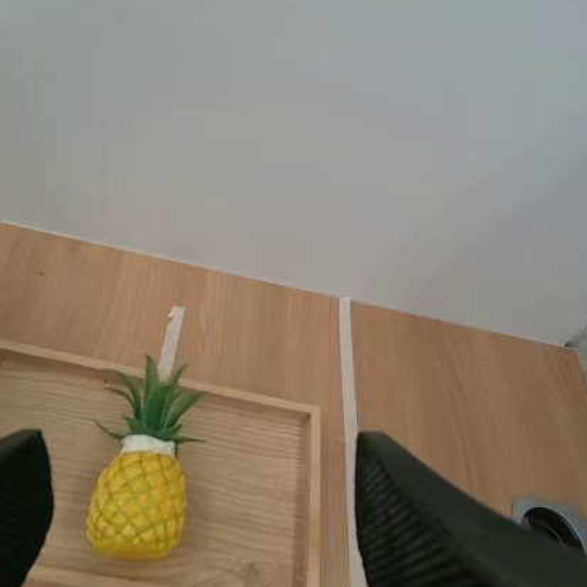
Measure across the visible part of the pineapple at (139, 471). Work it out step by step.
True size ≈ 12.0 cm
Edge pixels: (126, 557), (156, 366)
Size in the image = sqrt((156 - 126)^2 + (557 - 366)^2) = 193 px
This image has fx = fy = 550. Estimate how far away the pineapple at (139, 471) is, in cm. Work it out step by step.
Depth = focal length * true size / size in the image = 550 * 12.0 / 193 = 34.2 cm
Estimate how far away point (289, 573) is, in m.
0.371
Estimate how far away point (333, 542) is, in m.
0.401
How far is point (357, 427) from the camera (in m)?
0.471
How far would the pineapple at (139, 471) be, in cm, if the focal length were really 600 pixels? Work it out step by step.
Depth = focal length * true size / size in the image = 600 * 12.0 / 193 = 37.3 cm
